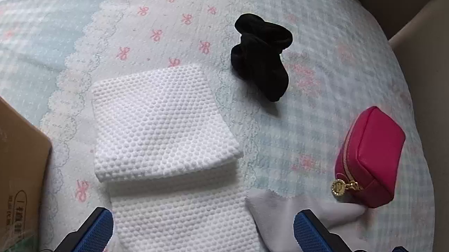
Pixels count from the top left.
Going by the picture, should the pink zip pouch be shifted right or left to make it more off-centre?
Right
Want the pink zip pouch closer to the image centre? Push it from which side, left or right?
Right
